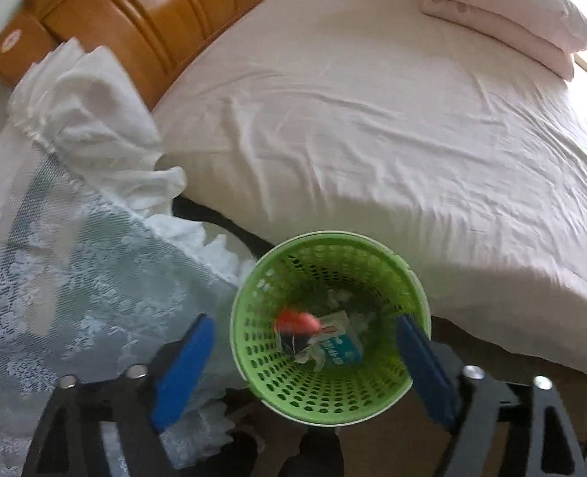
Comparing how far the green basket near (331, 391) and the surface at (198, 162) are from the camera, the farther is the surface at (198, 162).
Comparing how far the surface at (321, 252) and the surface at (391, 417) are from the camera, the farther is the surface at (391, 417).
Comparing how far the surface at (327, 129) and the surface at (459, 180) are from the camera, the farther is the surface at (327, 129).
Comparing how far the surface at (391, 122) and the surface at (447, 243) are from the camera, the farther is the surface at (391, 122).
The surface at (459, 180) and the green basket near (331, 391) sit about 42.7 centimetres from each other.
